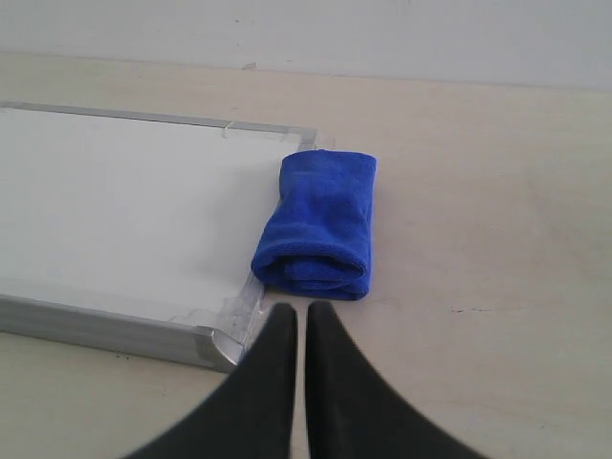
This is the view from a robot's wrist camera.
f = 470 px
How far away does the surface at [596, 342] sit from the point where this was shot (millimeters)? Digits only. 308
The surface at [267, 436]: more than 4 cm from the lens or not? yes
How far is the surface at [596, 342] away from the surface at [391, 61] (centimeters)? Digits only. 43.5
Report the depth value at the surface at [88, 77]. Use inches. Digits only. 25.9
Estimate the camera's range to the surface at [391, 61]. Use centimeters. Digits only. 63.1
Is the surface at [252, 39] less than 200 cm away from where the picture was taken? yes
